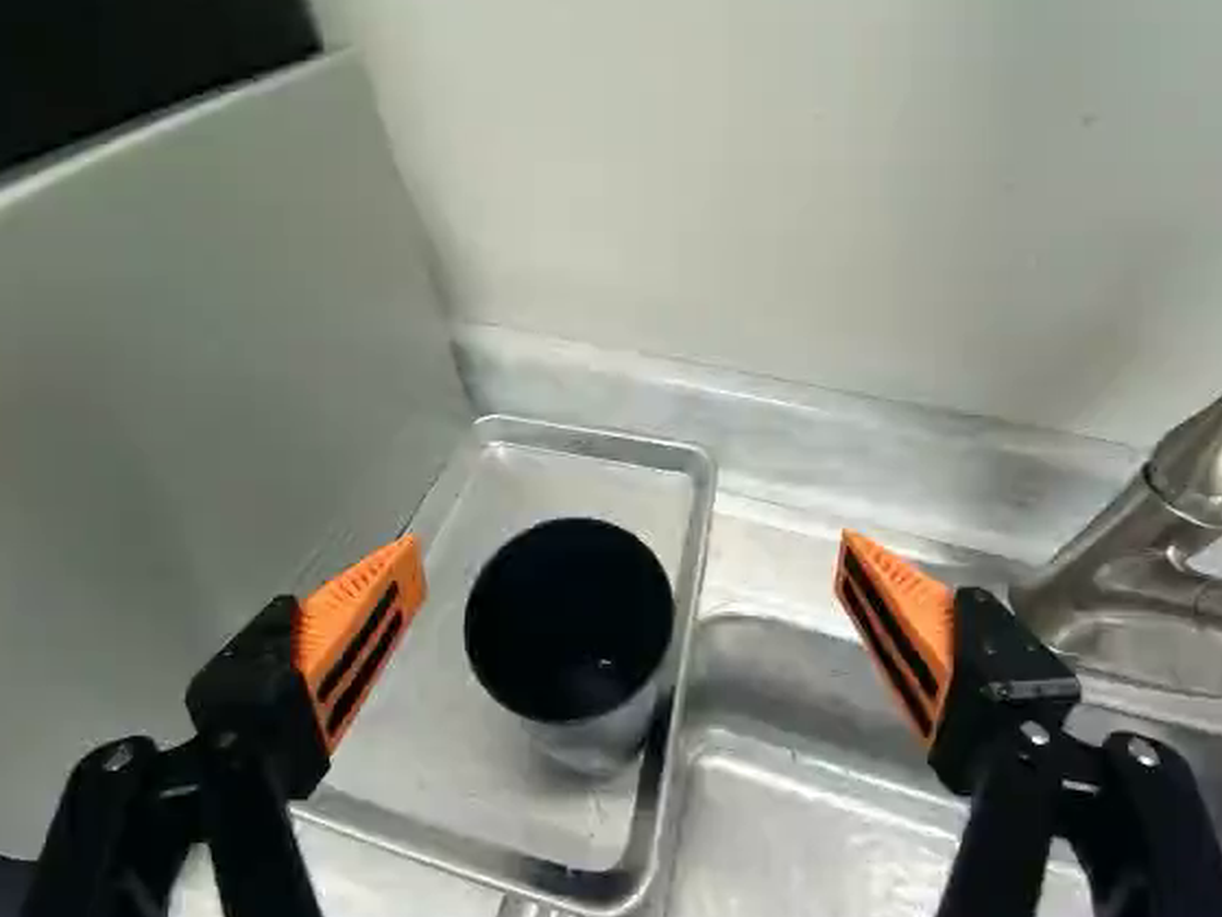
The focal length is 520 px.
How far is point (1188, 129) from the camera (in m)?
0.25
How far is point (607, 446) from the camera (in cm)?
48.7
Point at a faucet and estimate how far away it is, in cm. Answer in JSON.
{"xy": [1120, 575], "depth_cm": 29.2}
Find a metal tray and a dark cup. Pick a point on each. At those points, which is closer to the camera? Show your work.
Metal tray: pixel (437, 778), depth ~ 31.8 cm
Dark cup: pixel (572, 601), depth ~ 28.5 cm
Depths: 28.5 < 31.8
Closer: dark cup
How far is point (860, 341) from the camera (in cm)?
38.9
